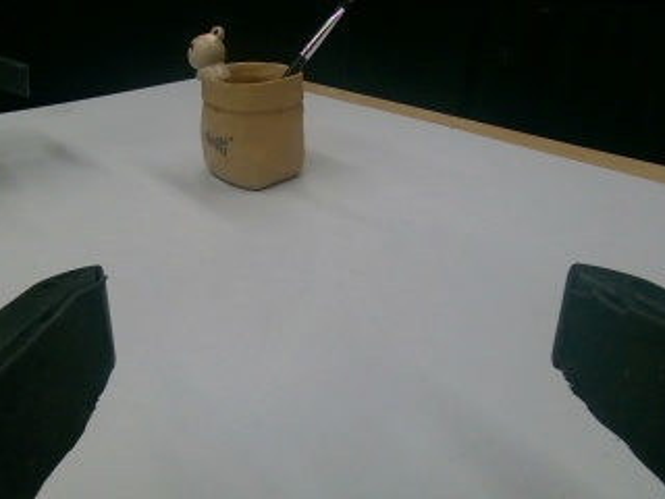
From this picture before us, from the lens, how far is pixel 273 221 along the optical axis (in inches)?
11.71

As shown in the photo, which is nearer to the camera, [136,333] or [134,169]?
[136,333]

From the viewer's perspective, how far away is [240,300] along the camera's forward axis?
0.227m

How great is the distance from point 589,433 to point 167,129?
428 millimetres

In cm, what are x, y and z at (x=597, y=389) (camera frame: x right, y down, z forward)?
(4.4, 2.4, 8.0)

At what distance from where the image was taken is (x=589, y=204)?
1.076 ft

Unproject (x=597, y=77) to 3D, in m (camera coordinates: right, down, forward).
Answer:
(0.854, -0.557, 1.542)

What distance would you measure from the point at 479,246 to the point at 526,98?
4.904ft

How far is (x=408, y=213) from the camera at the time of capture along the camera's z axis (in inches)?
12.26

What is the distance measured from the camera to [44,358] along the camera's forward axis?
0.063 metres

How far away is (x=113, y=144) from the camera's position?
0.413 m

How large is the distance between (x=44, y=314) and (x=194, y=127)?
426 mm

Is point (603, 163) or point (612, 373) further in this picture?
point (603, 163)

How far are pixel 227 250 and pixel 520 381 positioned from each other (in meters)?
0.167

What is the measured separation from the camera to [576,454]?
0.535 feet

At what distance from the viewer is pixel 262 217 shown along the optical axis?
0.302 m

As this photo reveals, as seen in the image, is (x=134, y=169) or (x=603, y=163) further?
(x=603, y=163)
